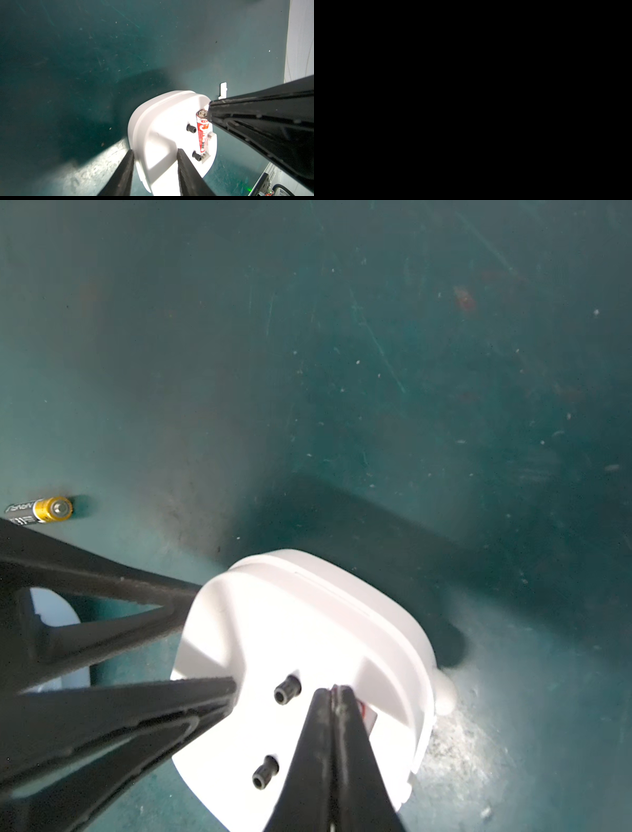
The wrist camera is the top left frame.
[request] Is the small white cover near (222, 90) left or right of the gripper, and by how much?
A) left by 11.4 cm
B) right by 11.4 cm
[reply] B
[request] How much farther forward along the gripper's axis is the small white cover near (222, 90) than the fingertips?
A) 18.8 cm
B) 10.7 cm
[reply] B
